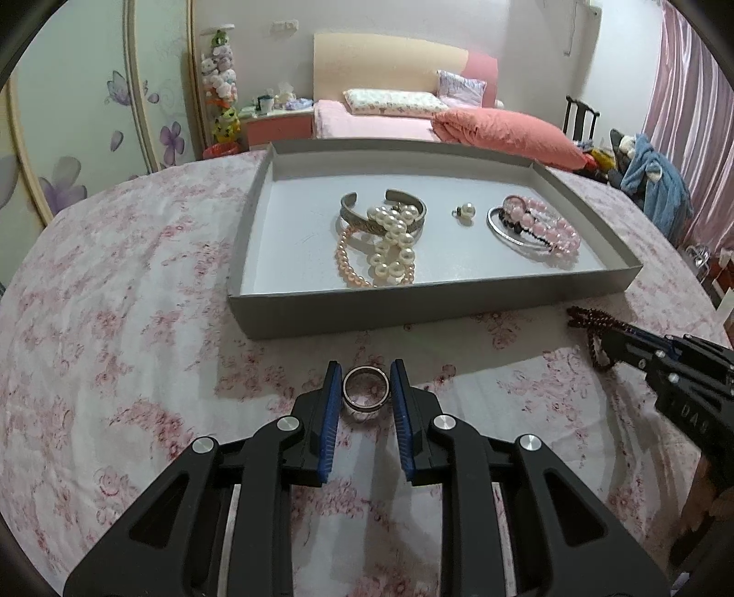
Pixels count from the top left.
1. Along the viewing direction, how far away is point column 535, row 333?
15.4 centimetres
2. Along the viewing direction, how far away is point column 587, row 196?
33.6 centimetres
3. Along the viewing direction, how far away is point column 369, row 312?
13.6 centimetres
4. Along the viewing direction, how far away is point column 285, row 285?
16.5 centimetres
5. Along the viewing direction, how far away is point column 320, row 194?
23.7 centimetres
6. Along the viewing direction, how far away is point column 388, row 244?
17.9 centimetres
